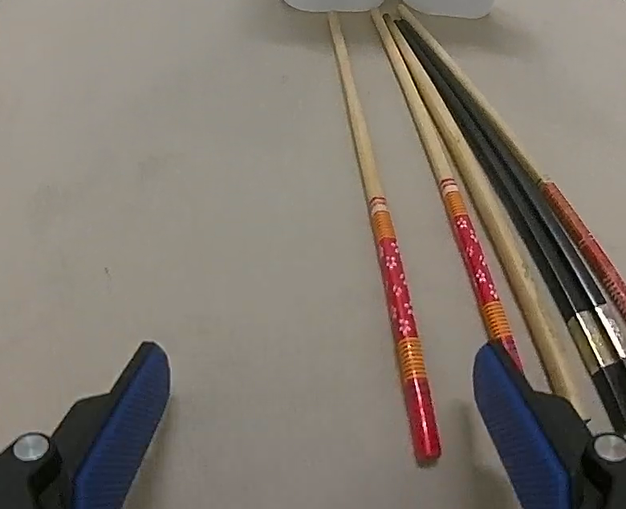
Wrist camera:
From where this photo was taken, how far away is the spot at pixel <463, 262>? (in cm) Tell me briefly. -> About 15.2 centimetres.
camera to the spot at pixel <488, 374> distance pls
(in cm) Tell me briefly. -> 10.6 centimetres from the camera.
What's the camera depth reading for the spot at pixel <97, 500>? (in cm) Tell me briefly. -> I'd say 7.1 centimetres.
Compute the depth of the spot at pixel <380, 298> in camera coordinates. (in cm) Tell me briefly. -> Its depth is about 14.3 centimetres.
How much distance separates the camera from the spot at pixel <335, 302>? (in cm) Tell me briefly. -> Roughly 14.2 centimetres from the viewpoint.
